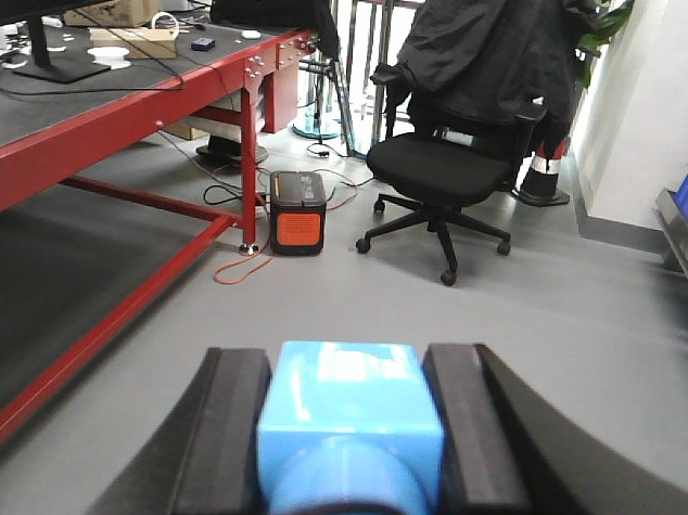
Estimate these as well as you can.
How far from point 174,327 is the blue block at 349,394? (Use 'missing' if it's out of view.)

1.76 metres

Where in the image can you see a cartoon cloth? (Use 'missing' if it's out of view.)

missing

